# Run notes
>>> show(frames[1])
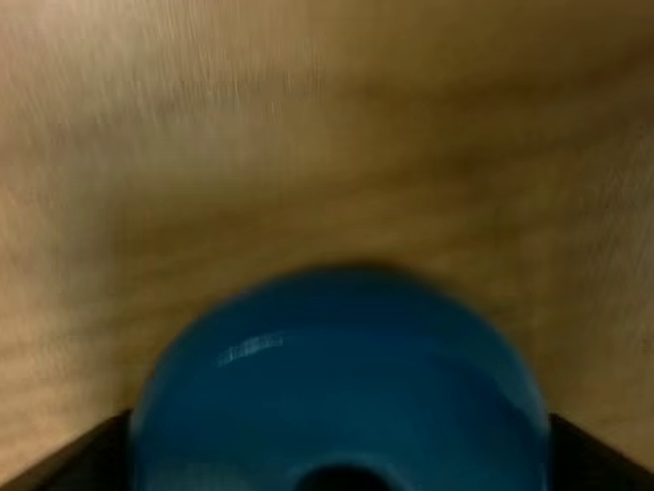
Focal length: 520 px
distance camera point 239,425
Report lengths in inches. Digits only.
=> 3
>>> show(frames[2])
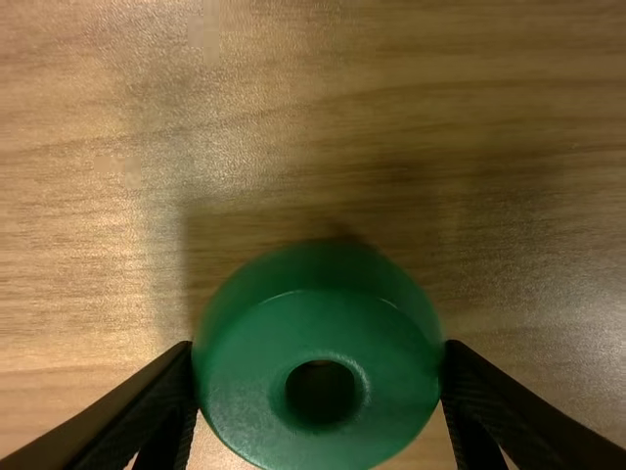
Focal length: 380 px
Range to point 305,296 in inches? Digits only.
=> 3
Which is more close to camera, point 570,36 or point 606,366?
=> point 570,36
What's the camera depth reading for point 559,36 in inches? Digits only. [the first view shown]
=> 3
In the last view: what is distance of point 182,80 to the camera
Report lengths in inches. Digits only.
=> 3
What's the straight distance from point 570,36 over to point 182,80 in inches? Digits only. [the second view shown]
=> 3
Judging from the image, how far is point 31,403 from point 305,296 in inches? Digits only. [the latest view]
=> 3
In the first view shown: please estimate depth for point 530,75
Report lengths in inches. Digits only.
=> 3
